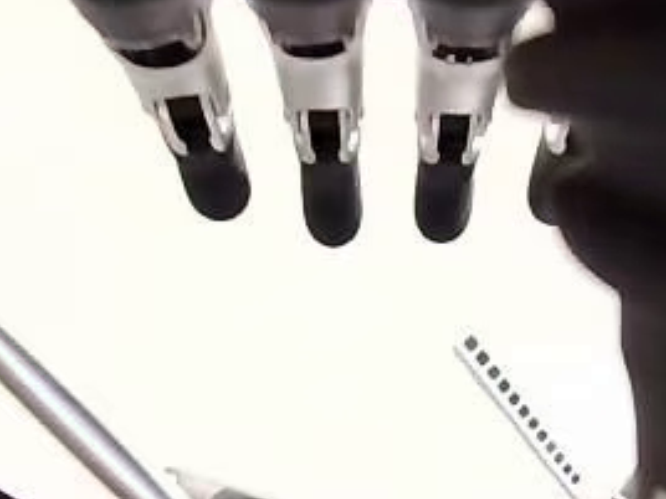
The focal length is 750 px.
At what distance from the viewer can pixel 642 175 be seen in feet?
0.235

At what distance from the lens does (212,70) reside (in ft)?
0.467

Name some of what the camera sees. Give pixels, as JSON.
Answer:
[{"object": "handle", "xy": [8, 371]}]

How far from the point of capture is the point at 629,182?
73mm

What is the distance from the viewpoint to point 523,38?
0.075 meters

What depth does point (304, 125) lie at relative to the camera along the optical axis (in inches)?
6.60

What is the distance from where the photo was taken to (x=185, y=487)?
26.7 centimetres

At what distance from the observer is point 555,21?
69mm
